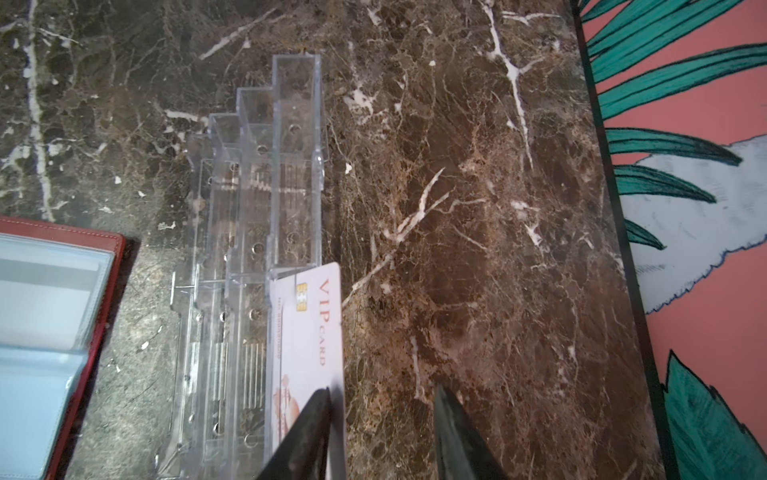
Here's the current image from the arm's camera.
- whats the distance gripper tips -> the red card holder at column 81, row 237
In centimetres, please.
- 23.5 centimeters
